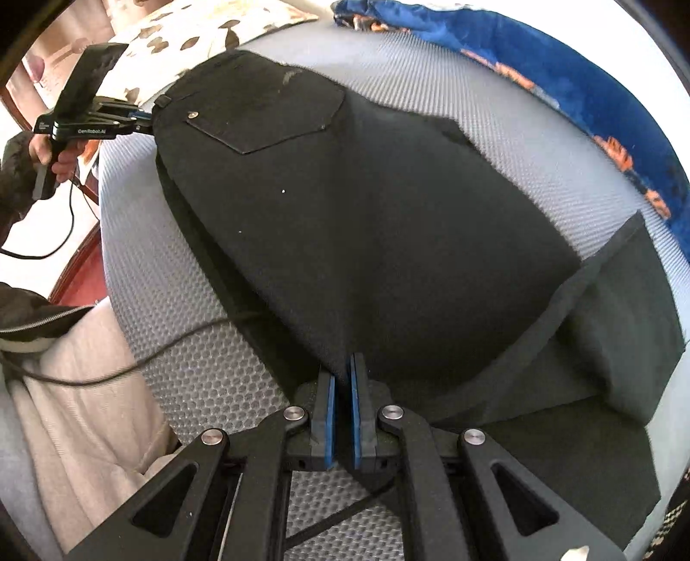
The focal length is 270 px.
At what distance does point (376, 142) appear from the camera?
17.6cm

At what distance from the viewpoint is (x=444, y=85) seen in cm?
23.2

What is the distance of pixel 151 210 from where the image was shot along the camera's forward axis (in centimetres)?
19.9

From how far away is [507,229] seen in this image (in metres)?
0.152

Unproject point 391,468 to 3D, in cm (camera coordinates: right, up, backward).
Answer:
(1.4, -5.0, -6.5)

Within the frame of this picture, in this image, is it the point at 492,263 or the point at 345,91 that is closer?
the point at 492,263

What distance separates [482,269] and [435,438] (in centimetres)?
10.8

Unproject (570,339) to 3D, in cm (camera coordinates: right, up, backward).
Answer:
(14.9, -2.9, -12.6)

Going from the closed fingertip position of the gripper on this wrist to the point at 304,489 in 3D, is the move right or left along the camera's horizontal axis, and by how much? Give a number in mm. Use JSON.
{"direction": "left", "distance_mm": 22}

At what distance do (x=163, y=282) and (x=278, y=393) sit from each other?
0.124m

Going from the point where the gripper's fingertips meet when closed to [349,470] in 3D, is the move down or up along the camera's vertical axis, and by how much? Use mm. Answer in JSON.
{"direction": "down", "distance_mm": 58}

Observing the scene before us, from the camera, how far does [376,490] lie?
117 millimetres

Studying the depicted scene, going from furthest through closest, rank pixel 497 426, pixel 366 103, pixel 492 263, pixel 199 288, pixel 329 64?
1. pixel 329 64
2. pixel 366 103
3. pixel 199 288
4. pixel 492 263
5. pixel 497 426

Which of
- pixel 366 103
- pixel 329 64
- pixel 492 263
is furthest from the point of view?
pixel 329 64

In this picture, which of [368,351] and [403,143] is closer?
[368,351]

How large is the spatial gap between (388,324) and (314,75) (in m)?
0.281

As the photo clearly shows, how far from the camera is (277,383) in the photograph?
0.139m

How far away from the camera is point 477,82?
0.773ft

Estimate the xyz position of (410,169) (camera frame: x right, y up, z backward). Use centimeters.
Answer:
(4.7, 8.6, -16.7)

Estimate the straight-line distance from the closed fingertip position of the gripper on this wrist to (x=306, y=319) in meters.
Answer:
0.031

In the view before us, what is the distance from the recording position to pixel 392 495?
11.5 cm

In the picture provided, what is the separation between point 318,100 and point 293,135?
6.1cm

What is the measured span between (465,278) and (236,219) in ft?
0.471

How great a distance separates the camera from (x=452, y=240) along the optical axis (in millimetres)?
148

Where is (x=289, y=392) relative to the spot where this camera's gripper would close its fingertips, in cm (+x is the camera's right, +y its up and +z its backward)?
(-3.0, -1.6, -0.8)

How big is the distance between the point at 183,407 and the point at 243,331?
67 mm

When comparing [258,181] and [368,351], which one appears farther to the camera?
[258,181]
